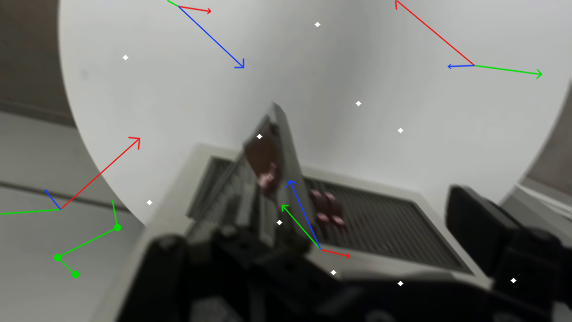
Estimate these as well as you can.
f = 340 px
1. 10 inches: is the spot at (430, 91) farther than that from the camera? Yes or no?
Yes.
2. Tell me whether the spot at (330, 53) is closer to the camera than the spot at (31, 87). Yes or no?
Yes.
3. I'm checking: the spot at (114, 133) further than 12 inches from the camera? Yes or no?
Yes.
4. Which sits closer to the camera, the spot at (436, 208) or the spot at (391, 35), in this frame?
The spot at (391, 35).
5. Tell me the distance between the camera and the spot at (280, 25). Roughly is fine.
Roughly 23 inches.
